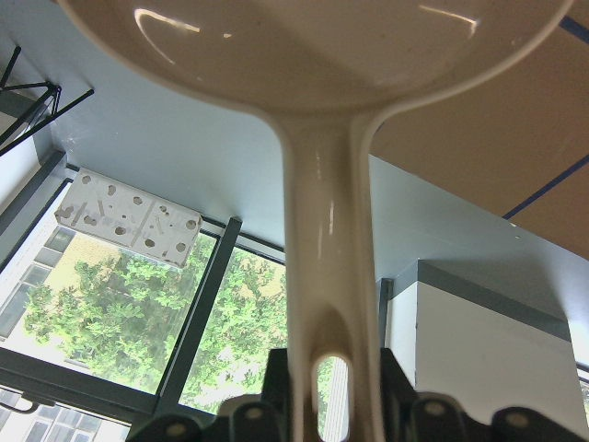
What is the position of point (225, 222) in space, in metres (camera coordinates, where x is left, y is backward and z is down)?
(0.360, -2.133, -0.001)

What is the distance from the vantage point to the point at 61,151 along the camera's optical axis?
1974mm

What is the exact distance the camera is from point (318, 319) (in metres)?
0.143

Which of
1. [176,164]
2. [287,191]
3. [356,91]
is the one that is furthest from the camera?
[176,164]

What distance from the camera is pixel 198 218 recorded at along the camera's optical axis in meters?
2.183

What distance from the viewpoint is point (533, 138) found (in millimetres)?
497

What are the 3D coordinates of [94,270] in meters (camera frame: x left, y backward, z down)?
(0.971, -2.044, 0.228)

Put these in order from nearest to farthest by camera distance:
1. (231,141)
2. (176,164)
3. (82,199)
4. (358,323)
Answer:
(358,323) < (231,141) < (176,164) < (82,199)

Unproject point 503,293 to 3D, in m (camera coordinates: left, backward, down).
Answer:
(-0.990, -2.043, 0.338)

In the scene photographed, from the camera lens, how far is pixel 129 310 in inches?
79.86

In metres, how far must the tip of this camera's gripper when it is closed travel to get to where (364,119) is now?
0.100

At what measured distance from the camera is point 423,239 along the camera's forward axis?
1.845 m

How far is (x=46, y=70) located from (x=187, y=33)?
173.5 centimetres

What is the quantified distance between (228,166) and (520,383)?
160.6 cm

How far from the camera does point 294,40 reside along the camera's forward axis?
188 millimetres

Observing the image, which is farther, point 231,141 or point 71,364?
point 71,364

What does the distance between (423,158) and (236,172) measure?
4.371 ft

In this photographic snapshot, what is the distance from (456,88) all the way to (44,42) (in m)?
1.719

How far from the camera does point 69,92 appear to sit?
65.43 inches

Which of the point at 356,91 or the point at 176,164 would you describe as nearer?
the point at 356,91

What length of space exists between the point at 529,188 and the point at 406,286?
4.988 feet

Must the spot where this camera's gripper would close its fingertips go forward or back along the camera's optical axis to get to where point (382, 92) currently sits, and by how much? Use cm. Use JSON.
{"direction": "forward", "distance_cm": 2.2}

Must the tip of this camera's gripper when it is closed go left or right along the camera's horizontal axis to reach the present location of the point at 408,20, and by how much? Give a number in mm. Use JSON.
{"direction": "right", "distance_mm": 35}

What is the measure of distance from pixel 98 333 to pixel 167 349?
1.027ft

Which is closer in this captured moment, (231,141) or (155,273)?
(231,141)

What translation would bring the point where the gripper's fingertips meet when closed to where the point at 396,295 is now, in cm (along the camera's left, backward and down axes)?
(-47.0, -191.7, 29.5)

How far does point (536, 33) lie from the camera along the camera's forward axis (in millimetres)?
165
